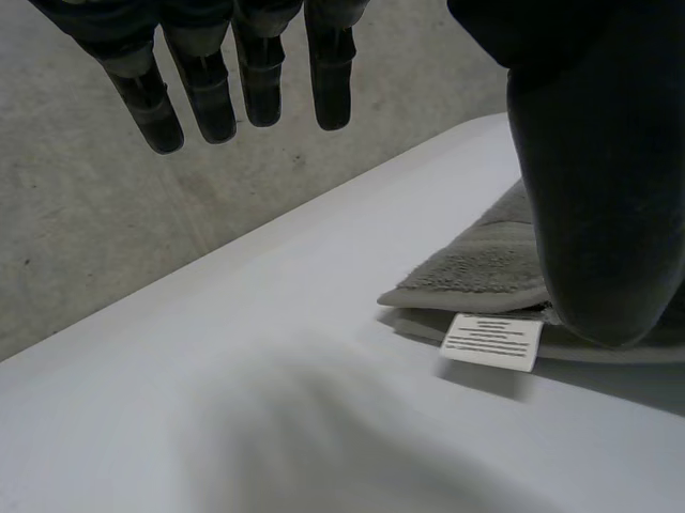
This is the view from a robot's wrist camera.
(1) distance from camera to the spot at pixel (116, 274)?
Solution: I'd estimate 21.4 inches.
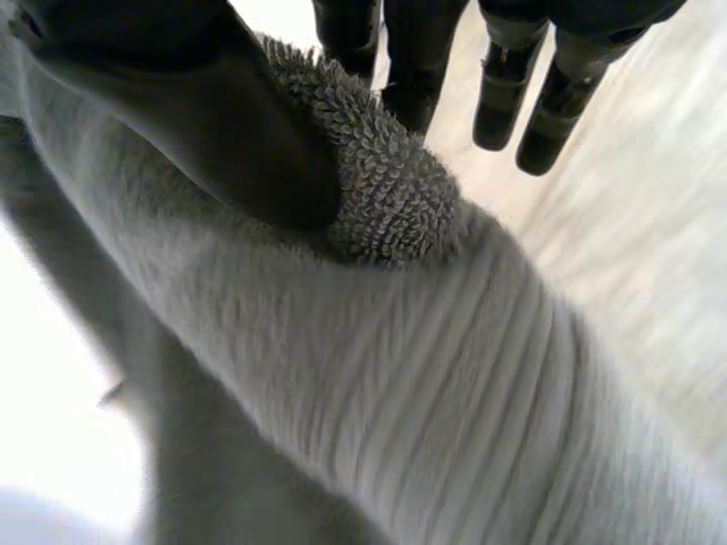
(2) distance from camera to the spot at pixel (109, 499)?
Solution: I'd estimate 24.4 inches.
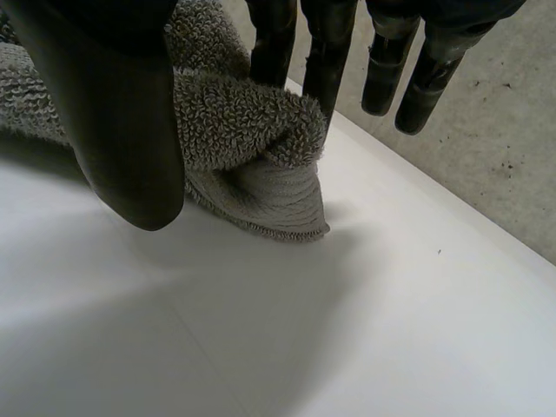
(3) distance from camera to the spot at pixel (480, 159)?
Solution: I'd estimate 20.4 inches.
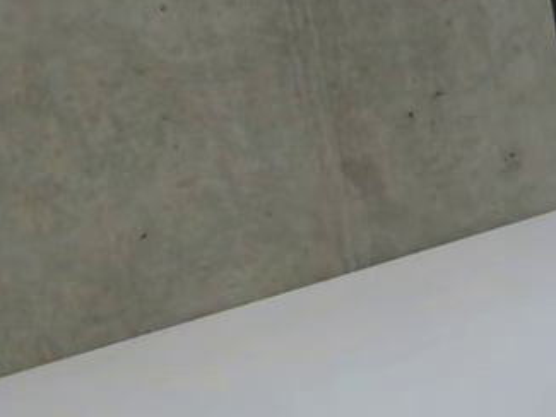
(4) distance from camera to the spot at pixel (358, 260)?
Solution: I'd estimate 29.4 inches.
